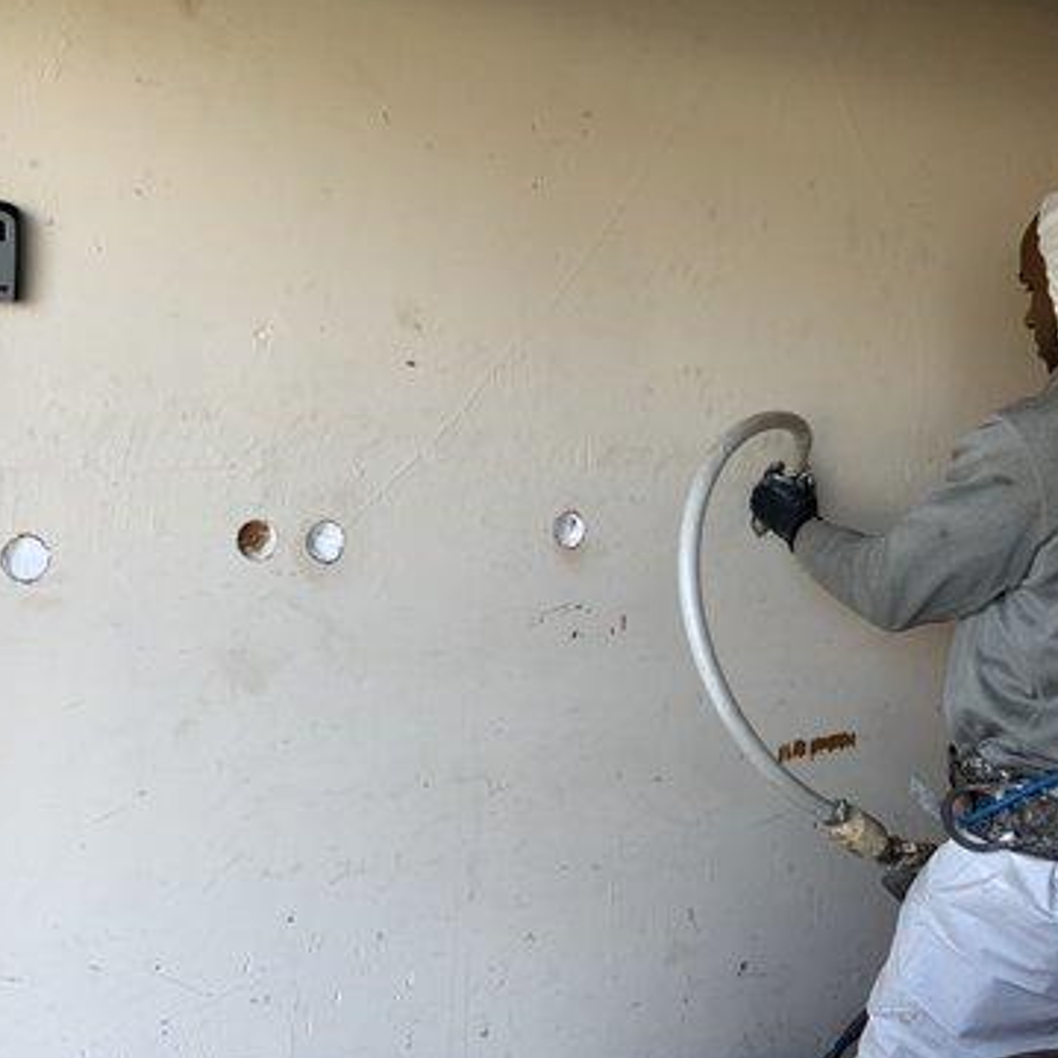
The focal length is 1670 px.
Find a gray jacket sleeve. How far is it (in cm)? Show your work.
Pixel: (941, 539)
Opposite edges: (839, 598), (1038, 483)
Apparent span = √((1038 − 839)² + (598 − 483)²) = 230 px
Real span ≈ 28.2 cm
Distance from the camera = focal length × real span / apparent span = 1670 × 28.2 / 230 = 204.8 cm
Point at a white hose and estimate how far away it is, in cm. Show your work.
Pixel: (697, 606)
Opposite edges: (721, 436), (794, 803)
Apparent span = √((794 − 721)² + (803 − 436)²) = 374 px
Real span ≈ 51.4 cm
Distance from the camera = focal length × real span / apparent span = 1670 × 51.4 / 374 = 229.5 cm
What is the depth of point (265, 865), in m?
2.186
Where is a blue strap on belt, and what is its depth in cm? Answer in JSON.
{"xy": [1012, 797], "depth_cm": 211.5}
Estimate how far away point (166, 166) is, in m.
2.023
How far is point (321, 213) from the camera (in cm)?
211.8
